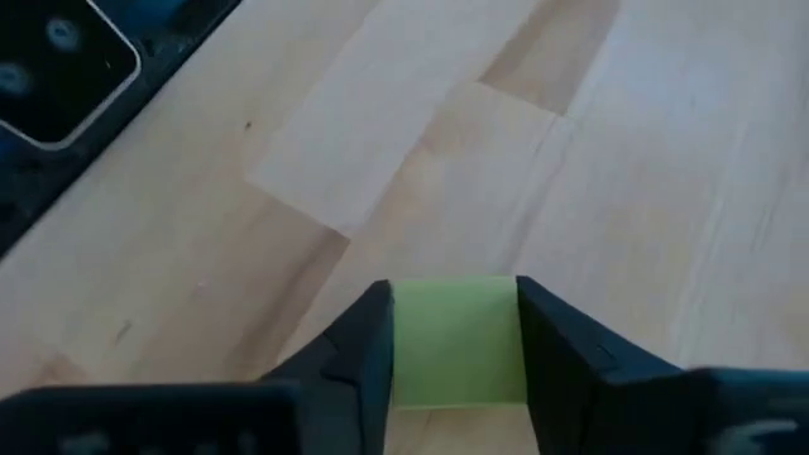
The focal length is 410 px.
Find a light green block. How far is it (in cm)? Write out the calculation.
Position in the image: (459, 368)
Edges: (454, 280), (460, 406)
Size in the image = √((460 − 454)² + (406 − 280)²) = 126 px
Physical size ≈ 2.9 cm
Depth = focal length × physical size ÷ size in the image = 410 × 2.9 ÷ 126 = 9.4 cm
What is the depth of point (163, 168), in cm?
12.9
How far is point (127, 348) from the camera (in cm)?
11.0
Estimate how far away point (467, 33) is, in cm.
14.1
